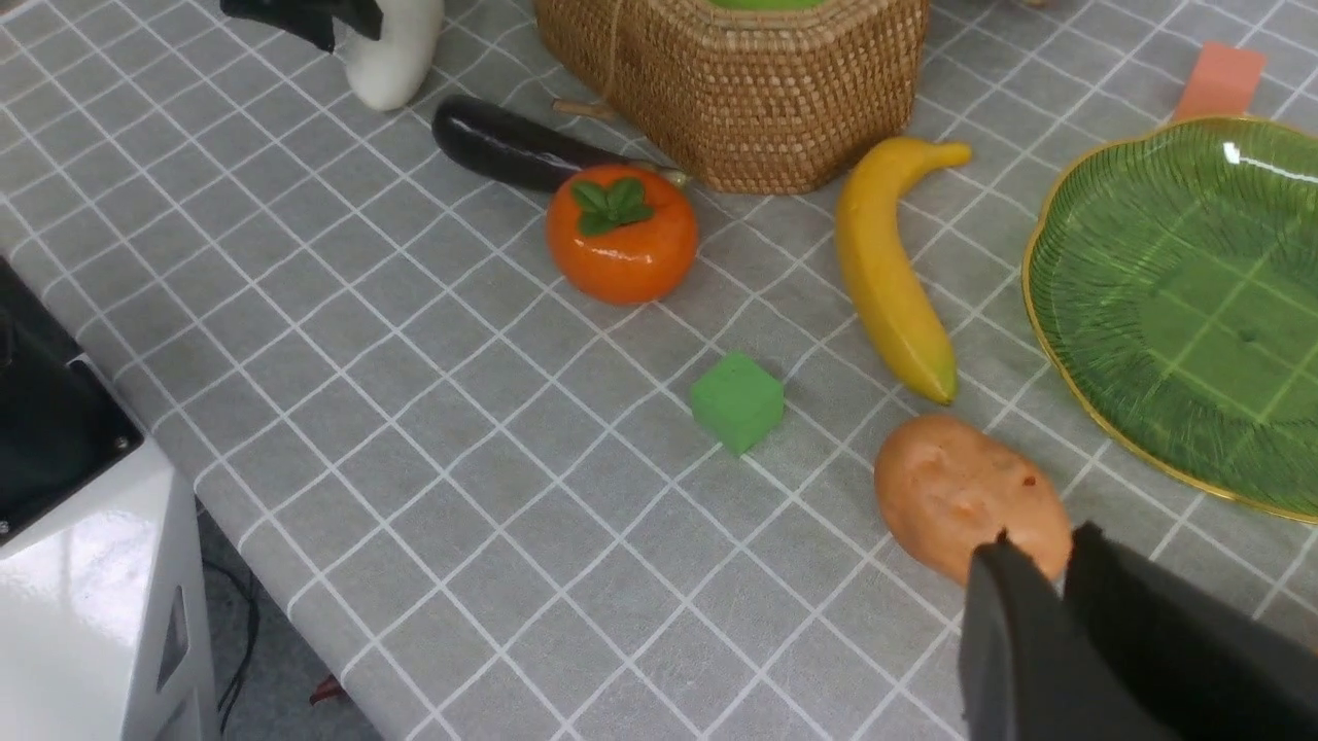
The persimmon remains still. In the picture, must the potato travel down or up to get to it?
up
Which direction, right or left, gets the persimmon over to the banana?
right
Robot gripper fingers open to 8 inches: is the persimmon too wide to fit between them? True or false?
false
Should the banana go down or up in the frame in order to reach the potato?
down
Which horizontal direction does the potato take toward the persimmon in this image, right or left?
left
